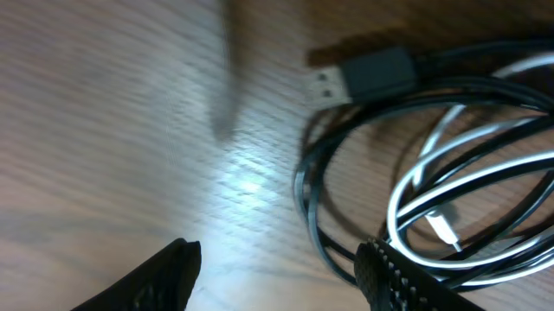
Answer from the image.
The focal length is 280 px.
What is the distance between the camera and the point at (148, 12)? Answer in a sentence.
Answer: The distance between the lens and the point at (148, 12) is 8.9 cm.
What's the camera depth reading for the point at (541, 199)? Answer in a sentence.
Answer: Relative to the camera, the point at (541, 199) sits at a depth of 12.3 cm.
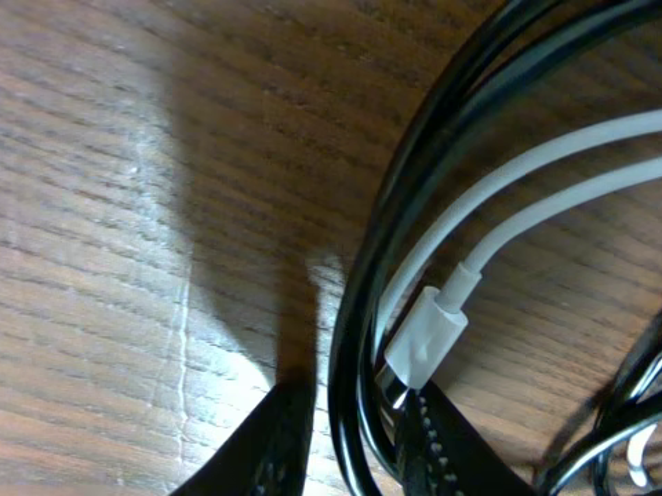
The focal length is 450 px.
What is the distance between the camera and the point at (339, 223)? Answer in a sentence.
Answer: The distance between the lens and the point at (339, 223) is 7.6 cm.
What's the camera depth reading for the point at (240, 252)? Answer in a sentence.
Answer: Relative to the camera, the point at (240, 252) sits at a depth of 7.9 cm.
